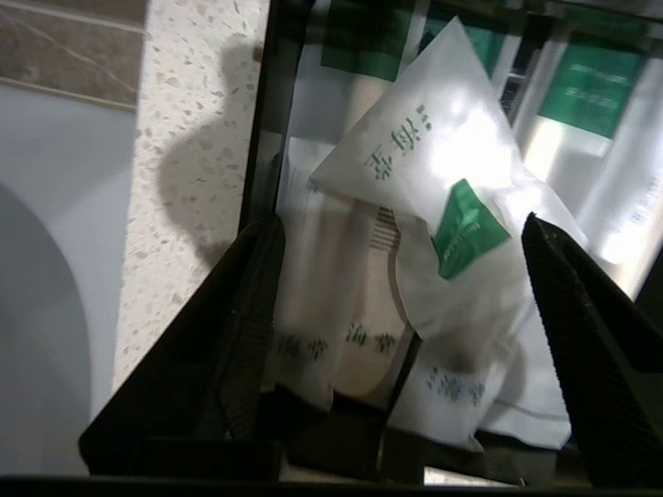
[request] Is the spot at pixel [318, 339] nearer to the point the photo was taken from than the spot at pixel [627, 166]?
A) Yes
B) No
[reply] B
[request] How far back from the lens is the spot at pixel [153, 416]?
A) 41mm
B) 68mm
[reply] B
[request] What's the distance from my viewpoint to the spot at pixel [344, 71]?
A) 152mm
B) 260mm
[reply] A
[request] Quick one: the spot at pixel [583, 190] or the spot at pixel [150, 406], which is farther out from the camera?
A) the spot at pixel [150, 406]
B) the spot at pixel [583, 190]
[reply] B
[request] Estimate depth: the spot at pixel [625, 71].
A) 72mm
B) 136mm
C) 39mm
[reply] B
